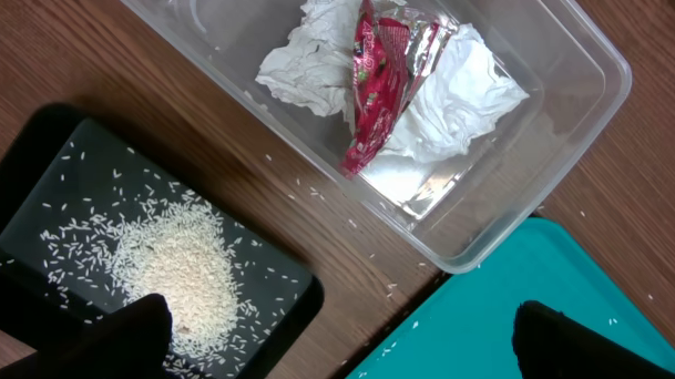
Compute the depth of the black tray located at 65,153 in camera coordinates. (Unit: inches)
12.2 in
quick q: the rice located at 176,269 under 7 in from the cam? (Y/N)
N
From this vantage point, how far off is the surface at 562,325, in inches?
3.0 in
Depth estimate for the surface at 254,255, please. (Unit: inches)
13.3 in
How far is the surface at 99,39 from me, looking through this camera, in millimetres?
302 mm
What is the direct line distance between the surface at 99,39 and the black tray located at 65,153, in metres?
0.101 m
